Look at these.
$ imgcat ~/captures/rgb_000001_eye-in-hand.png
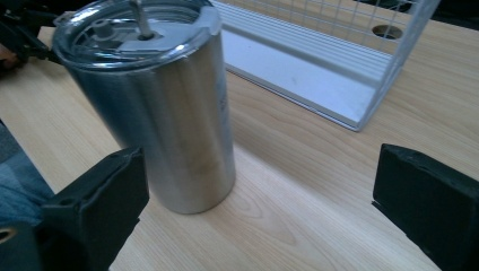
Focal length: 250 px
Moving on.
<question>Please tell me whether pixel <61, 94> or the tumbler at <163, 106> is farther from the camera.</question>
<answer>pixel <61, 94></answer>
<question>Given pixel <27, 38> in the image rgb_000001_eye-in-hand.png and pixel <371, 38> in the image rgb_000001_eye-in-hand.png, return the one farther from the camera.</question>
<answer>Pixel <371, 38> in the image rgb_000001_eye-in-hand.png is the more distant one.</answer>
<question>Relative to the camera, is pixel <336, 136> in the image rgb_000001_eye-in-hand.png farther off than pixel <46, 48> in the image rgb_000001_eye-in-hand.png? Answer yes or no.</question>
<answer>No</answer>
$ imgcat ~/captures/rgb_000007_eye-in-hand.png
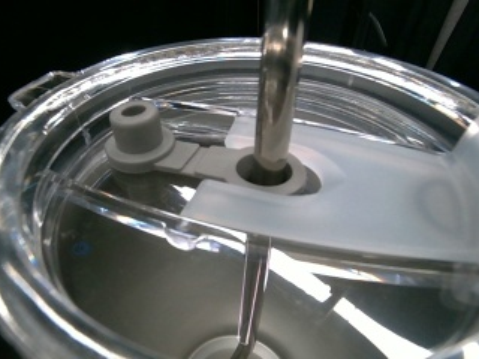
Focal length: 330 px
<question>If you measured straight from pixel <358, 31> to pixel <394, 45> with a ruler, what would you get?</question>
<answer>Roughly 41.4 cm in a straight line.</answer>
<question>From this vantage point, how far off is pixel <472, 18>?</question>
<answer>The camera is 164.4 cm from pixel <472, 18>.</answer>
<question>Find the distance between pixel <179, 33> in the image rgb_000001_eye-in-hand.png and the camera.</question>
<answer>13.6 cm from the camera.</answer>
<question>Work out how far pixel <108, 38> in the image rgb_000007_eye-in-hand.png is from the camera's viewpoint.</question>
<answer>Maybe 135.6 cm.</answer>
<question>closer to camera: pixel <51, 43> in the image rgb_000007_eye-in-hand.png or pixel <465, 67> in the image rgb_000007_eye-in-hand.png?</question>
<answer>Pixel <51, 43> in the image rgb_000007_eye-in-hand.png is closer to the camera.</answer>
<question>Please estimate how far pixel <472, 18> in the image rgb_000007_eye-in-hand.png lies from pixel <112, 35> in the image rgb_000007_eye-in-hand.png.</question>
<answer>The distance is about 167.9 cm.</answer>
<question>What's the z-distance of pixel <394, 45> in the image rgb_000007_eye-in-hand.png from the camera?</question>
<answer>That's 183.1 cm.</answer>
